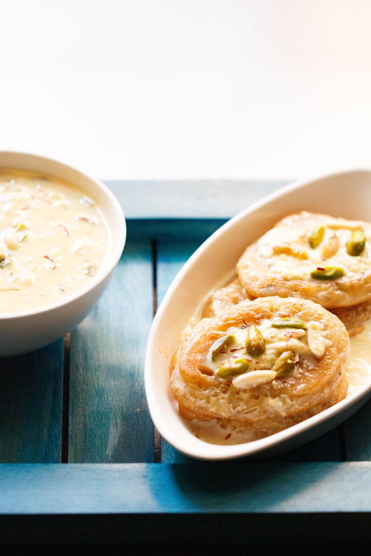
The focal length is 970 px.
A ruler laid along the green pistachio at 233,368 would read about 0.014 m.
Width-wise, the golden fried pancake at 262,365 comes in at 0.077 m.
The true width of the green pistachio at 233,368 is 0.007 m.
